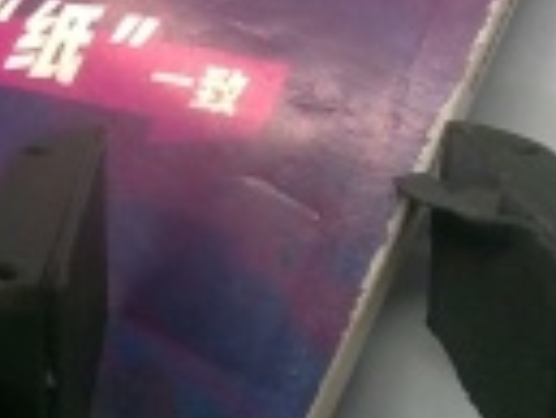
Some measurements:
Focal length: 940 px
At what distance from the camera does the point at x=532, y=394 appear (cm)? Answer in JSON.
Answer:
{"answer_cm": 7.9}
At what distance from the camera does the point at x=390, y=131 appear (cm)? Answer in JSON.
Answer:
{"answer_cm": 9.9}
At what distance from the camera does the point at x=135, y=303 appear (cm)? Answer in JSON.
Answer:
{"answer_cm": 10.4}
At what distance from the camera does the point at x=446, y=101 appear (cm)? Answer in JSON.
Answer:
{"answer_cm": 9.8}
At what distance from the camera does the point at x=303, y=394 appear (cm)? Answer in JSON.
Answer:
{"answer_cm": 9.5}
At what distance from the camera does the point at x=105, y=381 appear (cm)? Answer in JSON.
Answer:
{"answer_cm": 10.2}
